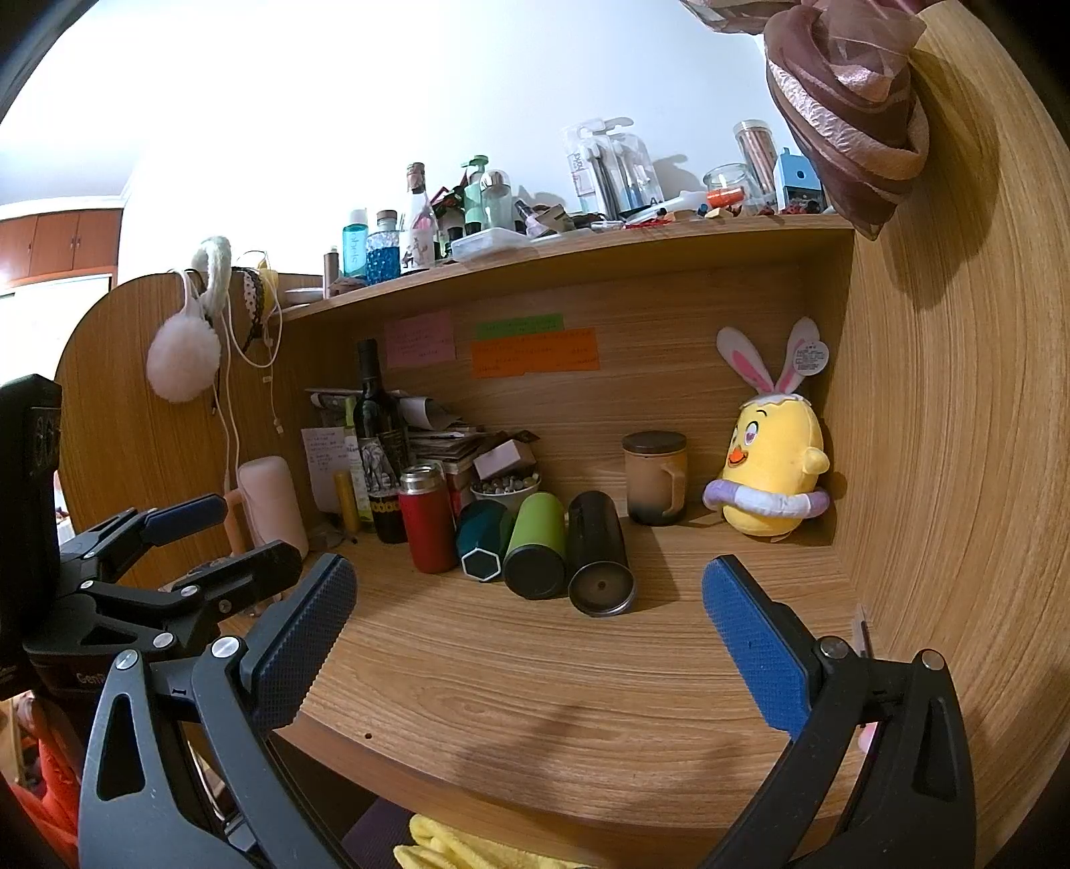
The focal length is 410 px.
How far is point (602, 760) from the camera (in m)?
0.208
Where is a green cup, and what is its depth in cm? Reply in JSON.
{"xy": [533, 571], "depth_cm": 40.7}
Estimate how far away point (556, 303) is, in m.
0.605
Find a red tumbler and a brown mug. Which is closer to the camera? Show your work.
Red tumbler: at (425, 499), depth ≈ 46.6 cm
Brown mug: at (655, 456), depth ≈ 51.5 cm
Depths: 46.6 < 51.5
Closer: red tumbler
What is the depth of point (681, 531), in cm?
52.0
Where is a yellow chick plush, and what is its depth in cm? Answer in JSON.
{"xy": [774, 460], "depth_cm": 40.4}
